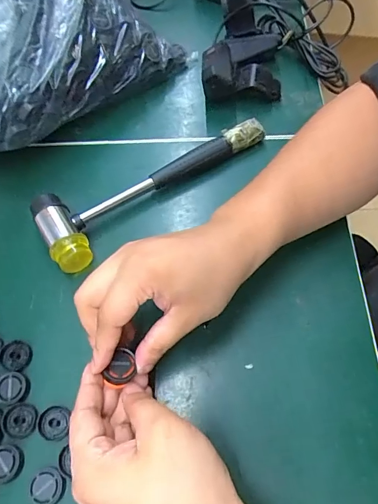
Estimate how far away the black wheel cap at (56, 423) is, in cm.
30.0
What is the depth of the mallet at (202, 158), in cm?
39.8
